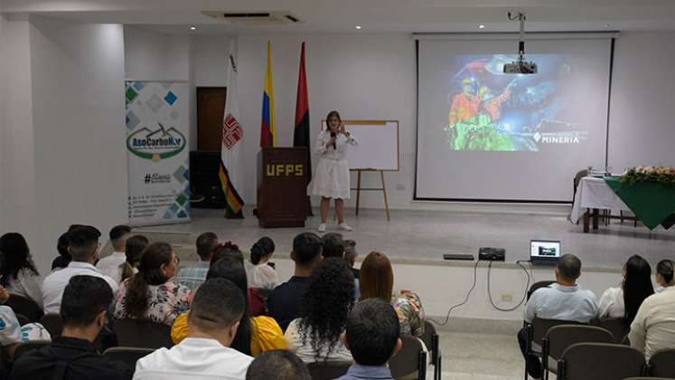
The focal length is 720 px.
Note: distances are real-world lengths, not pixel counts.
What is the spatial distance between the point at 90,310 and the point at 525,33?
31.0 feet

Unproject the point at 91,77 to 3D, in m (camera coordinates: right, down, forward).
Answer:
(-2.81, -1.29, 8.28)

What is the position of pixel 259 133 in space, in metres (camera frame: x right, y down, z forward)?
(-1.25, -0.91, 11.63)

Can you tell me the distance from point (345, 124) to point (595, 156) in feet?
12.4

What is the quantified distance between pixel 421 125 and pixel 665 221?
12.5 ft

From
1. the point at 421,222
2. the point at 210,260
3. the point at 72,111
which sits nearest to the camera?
the point at 210,260

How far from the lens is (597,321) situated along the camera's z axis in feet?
15.1

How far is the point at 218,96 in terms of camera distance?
11.7 meters

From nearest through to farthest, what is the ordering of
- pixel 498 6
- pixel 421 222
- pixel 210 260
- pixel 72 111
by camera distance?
1. pixel 210 260
2. pixel 498 6
3. pixel 72 111
4. pixel 421 222

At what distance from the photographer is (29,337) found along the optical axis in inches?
141

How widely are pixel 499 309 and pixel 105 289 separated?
5012mm

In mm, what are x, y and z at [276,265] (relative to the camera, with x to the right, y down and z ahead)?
(-636, 792, 7602)

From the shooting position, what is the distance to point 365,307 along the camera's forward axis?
238 cm

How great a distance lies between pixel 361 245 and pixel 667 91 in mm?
5639

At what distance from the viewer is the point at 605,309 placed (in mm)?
4656

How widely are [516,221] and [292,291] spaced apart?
7.20 metres

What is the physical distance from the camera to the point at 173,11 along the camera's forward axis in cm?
733

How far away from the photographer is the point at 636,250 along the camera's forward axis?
322 inches

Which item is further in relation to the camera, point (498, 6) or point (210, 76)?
point (210, 76)

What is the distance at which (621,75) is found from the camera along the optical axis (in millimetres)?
10812

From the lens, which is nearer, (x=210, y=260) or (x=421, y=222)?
(x=210, y=260)

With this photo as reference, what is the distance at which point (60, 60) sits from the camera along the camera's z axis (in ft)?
25.4

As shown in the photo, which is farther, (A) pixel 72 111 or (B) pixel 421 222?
(B) pixel 421 222
